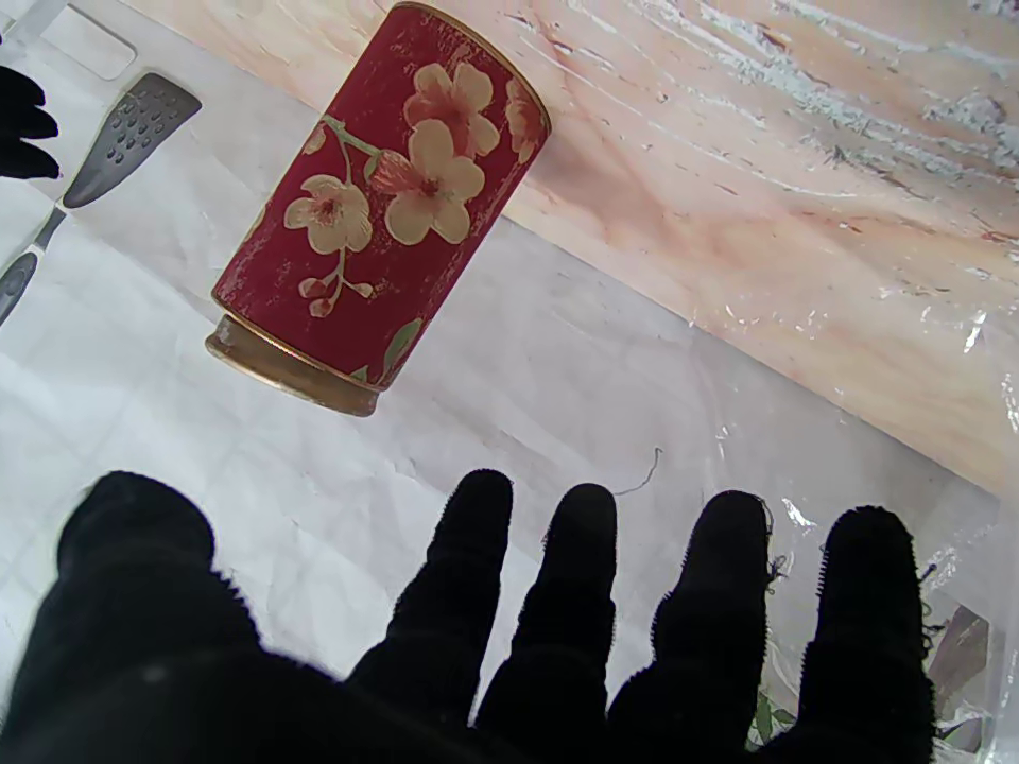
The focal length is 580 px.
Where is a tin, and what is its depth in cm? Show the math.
Location: (381, 207)
Opposite edges: (271, 381), (488, 43)
Apparent span = √((488 - 271)² + (381 - 43)²) = 402 px
Physical span ≈ 19.0 cm
Distance from the camera = focal length · physical span / apparent span = 580 · 19.0 / 402 = 27.4 cm
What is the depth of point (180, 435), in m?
0.54
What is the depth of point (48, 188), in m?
0.58
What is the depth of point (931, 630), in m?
0.46
